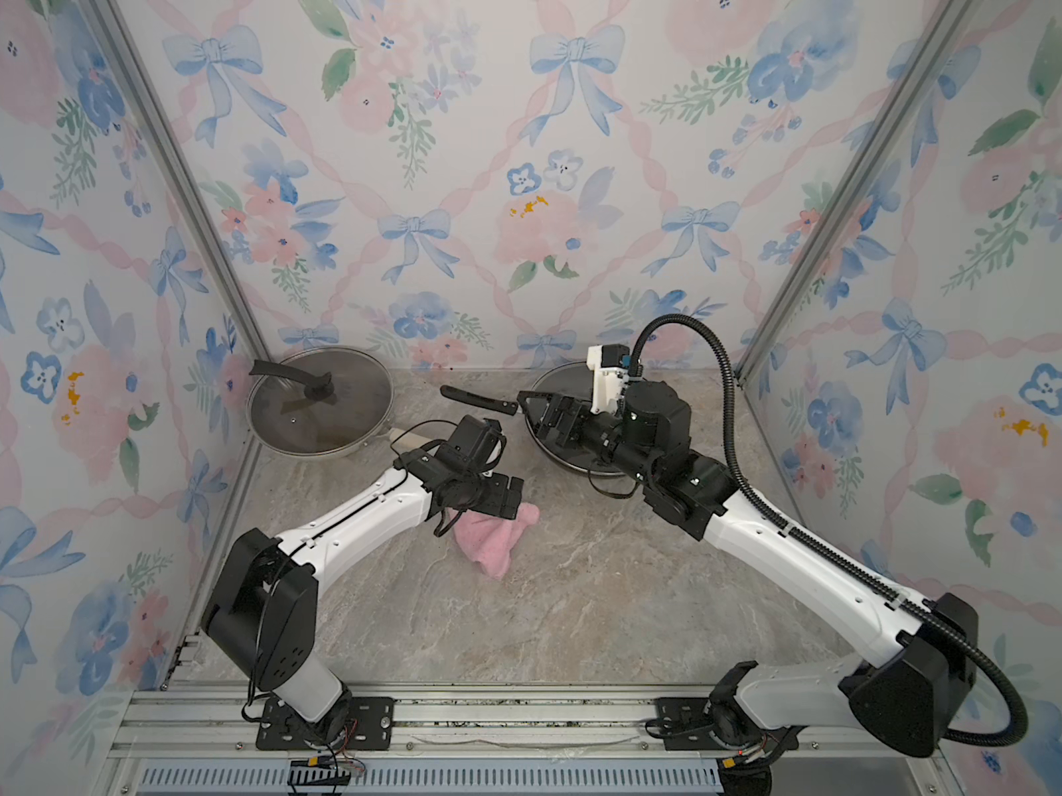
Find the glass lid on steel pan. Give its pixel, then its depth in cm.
(308, 399), 103.7 cm
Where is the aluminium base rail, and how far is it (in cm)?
(421, 741), 74.5 cm
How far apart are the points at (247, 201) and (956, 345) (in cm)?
119.3
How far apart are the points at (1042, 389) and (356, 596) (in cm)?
100.6
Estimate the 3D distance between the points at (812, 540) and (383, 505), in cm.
43.4
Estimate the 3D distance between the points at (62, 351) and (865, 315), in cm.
125.5
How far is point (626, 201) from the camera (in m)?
0.948
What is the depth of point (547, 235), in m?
0.997
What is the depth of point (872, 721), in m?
0.453
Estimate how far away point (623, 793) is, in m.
0.712
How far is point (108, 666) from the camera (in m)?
0.739
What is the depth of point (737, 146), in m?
0.867
